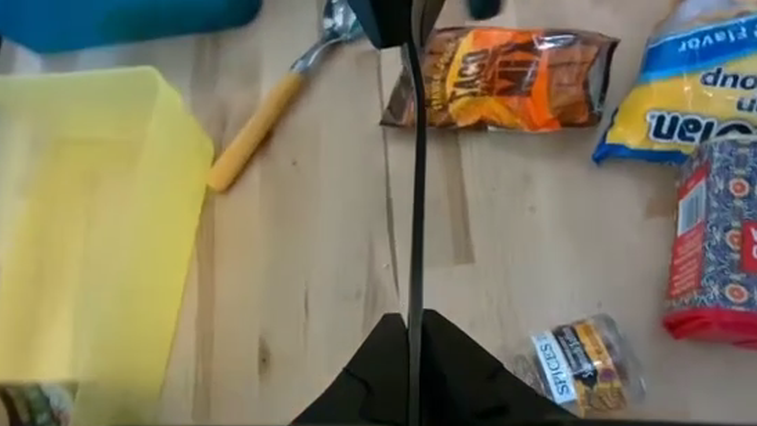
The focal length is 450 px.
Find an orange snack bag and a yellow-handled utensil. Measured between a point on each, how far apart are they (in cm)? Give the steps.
Orange snack bag: at (497, 79), depth: about 25.4 cm
Yellow-handled utensil: at (263, 115), depth: about 30.2 cm
Difference across the image: about 14.3 cm
Depth difference = 30.2 - 25.4 = 4.8 cm
Distance = sqrt(difference across the image^2 + depth difference^2) = sqrt(14.3^2 + 4.8^2) = 15.1 cm
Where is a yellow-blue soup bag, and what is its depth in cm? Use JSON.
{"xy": [732, 82], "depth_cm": 19.7}
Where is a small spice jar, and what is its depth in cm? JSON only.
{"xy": [590, 361], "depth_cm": 18.3}
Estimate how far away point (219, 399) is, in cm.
26.9
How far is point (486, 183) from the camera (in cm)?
25.6
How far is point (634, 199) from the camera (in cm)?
23.1
